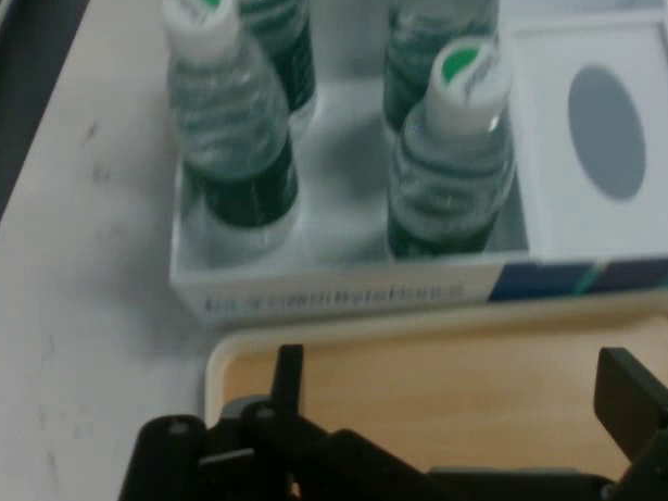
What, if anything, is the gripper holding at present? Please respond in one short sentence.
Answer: The gripper is not holding anything.
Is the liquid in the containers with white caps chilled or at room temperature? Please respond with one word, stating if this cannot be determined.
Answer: Indeterminable
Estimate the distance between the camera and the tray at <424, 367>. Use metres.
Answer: approx. 0.399 metres
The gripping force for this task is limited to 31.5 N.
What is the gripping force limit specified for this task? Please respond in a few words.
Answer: 31.5 N
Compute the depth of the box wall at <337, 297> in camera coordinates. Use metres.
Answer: approx. 0.383 metres
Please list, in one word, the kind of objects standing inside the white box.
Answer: Bottles
